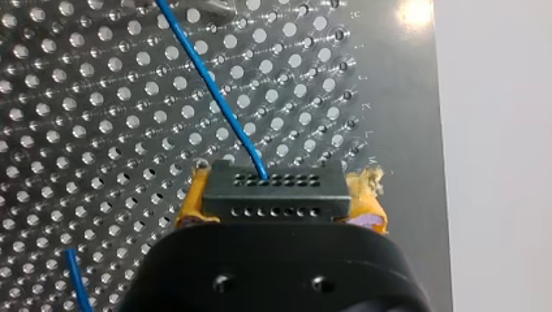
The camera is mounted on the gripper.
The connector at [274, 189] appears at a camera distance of 11.8 centimetres.
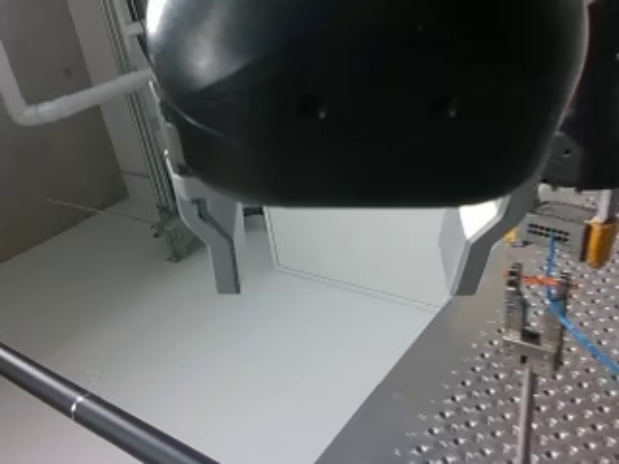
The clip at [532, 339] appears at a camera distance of 34.0 centimetres.
